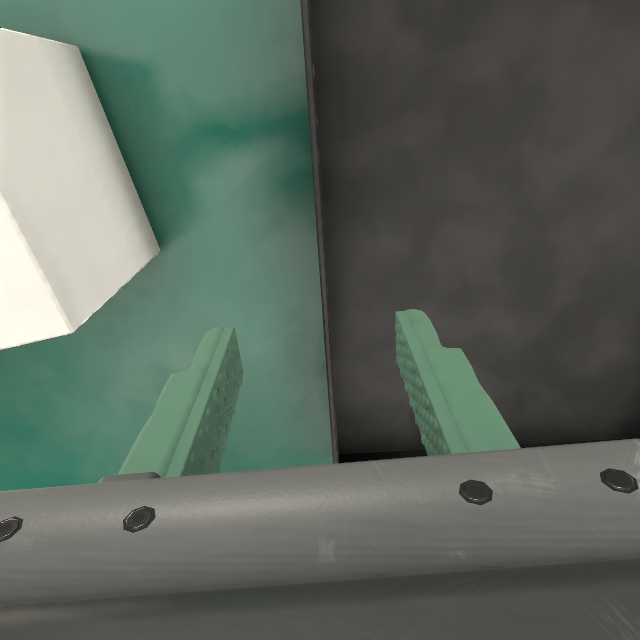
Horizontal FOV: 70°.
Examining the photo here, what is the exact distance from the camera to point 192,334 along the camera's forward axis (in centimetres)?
32.7

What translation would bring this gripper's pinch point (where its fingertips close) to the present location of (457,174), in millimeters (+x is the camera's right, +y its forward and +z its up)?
(84, 114, 96)

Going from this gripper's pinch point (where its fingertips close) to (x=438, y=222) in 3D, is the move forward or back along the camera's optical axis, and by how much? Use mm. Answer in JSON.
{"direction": "forward", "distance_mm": 126}

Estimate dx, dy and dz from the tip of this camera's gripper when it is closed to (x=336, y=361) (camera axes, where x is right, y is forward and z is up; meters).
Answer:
(0.013, 0.169, -0.022)

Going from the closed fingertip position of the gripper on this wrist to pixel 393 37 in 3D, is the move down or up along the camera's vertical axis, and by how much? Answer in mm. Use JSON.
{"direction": "up", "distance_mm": 161}

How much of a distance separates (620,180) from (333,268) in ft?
0.600

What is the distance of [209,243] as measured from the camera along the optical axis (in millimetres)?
299

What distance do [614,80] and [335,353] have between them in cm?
23.2

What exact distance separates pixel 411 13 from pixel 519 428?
294mm

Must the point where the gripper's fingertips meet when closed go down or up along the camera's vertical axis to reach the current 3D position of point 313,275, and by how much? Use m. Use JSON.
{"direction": "up", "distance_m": 0.038}

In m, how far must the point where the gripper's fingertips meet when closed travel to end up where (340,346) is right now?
0.165

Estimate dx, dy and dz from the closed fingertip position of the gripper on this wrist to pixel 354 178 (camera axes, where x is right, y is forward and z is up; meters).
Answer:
(0.022, 0.115, 0.094)

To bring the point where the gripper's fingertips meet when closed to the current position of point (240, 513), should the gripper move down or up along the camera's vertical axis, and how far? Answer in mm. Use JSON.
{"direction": "down", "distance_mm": 20}

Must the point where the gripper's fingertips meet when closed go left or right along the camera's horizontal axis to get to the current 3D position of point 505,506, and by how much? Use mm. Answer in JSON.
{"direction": "right", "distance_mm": 27}

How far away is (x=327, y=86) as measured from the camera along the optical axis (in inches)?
10.12

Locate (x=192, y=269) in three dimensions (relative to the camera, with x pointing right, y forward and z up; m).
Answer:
(-0.085, 0.307, 0.034)

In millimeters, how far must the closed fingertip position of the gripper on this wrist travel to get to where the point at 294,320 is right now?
160

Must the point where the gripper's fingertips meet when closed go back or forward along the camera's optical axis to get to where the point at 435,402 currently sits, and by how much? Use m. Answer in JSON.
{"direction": "back", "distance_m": 0.054}

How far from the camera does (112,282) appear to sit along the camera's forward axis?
9.14 inches

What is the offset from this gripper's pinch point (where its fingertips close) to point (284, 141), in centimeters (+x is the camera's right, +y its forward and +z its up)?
(-2.0, 10.9, 11.5)
